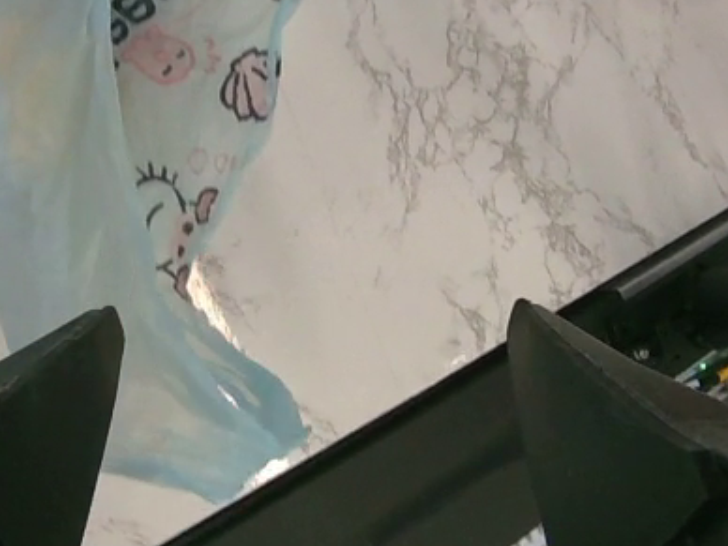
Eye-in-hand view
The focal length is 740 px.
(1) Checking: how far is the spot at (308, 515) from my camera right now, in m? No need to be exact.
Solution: 0.43
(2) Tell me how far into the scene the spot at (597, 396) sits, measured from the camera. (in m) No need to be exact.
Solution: 0.11
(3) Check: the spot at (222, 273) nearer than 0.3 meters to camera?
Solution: nope
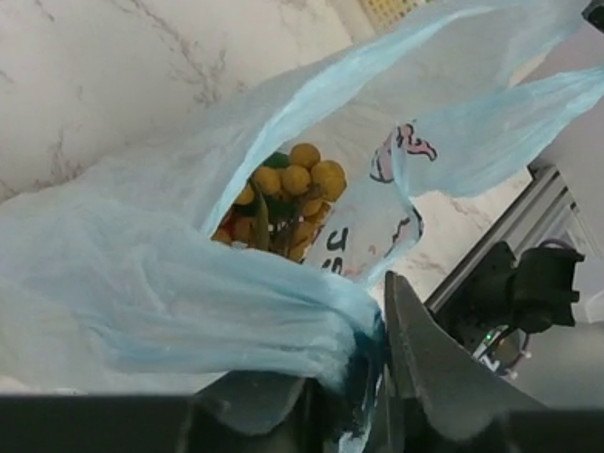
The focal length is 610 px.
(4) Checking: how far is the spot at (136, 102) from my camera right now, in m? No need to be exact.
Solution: 0.55
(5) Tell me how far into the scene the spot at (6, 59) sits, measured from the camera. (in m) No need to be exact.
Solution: 0.50
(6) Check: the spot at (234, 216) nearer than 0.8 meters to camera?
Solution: yep
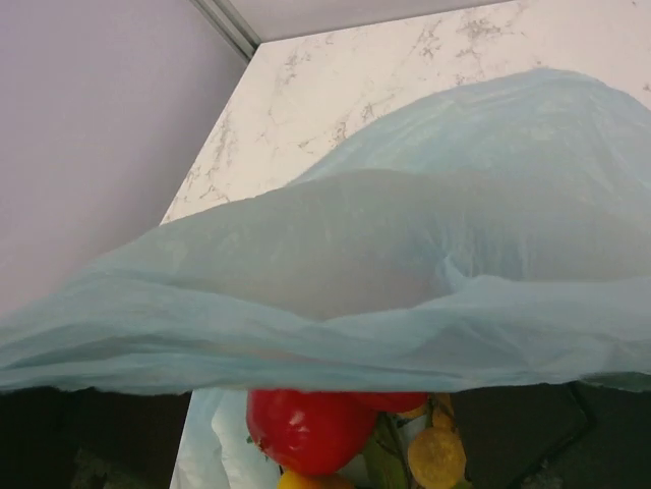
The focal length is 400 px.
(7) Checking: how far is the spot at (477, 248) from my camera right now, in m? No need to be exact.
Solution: 0.21
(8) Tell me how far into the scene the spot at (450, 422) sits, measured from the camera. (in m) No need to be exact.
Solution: 0.21
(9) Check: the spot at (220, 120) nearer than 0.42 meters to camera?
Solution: nope
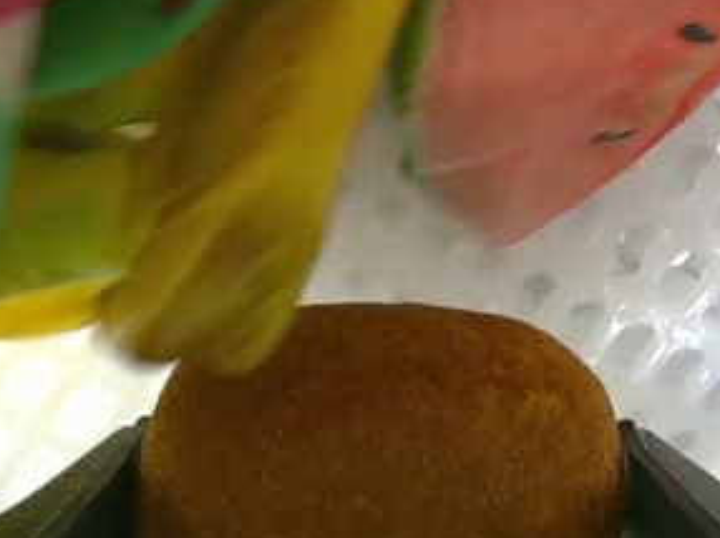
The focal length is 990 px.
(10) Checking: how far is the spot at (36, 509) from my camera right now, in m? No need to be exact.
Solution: 0.11
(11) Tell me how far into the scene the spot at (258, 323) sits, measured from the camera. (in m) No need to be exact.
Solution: 0.10
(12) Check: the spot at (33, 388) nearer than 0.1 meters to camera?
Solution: nope
